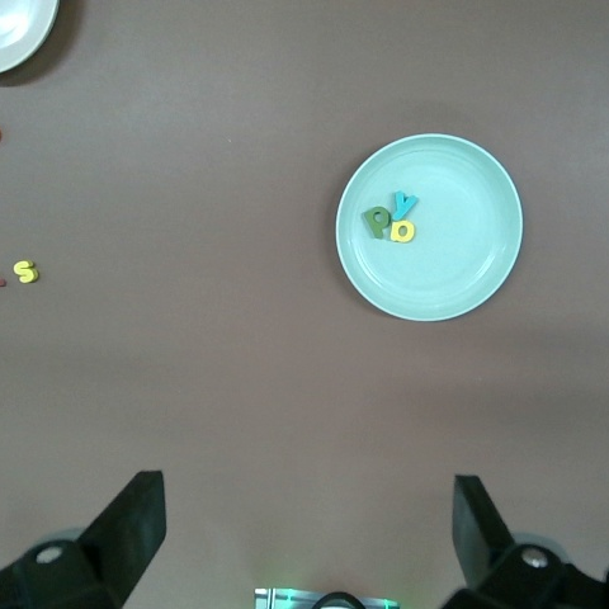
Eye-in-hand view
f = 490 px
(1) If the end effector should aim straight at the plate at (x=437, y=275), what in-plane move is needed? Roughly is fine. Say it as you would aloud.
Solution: Twelve centimetres right and five centimetres up.
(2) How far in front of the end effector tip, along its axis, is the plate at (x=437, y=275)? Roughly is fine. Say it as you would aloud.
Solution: Forty centimetres.
